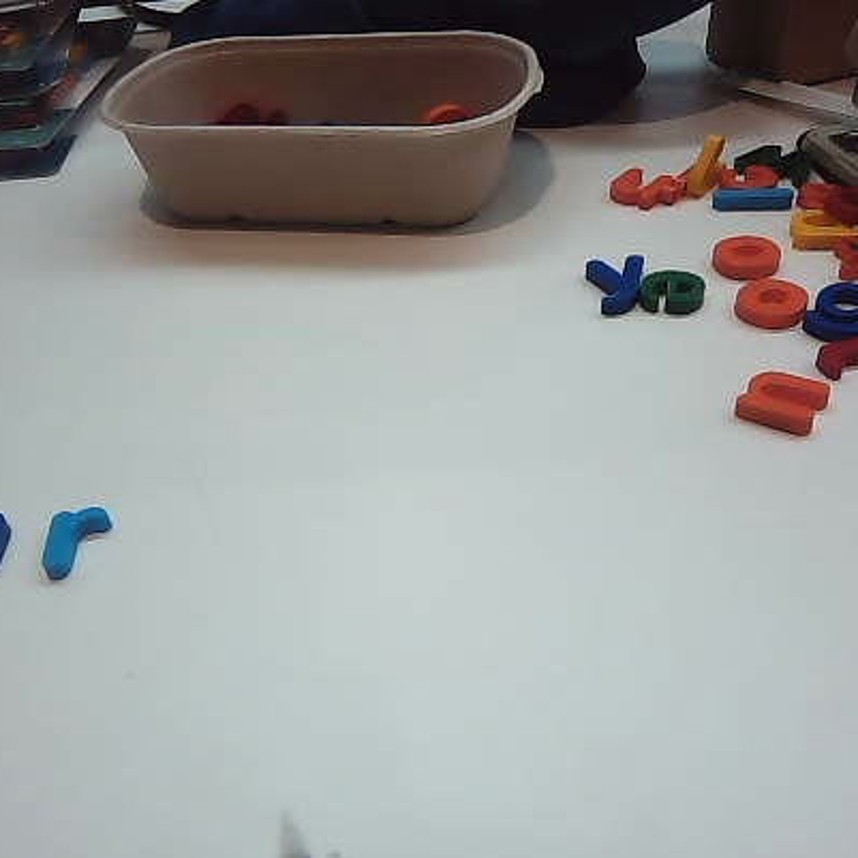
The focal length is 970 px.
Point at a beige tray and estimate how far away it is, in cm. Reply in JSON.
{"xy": [356, 159], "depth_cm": 39.3}
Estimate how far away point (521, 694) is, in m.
0.236
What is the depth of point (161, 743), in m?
0.235
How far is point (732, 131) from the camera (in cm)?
47.0
